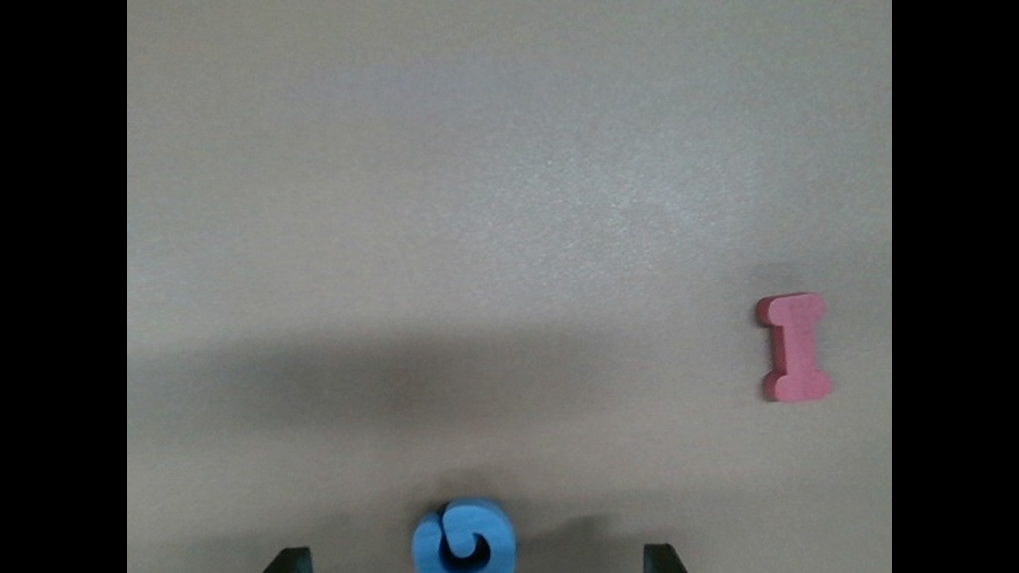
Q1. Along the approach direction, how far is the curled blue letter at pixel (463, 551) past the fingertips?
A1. 6 mm.

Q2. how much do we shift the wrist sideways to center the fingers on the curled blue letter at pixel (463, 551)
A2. 5 mm left.

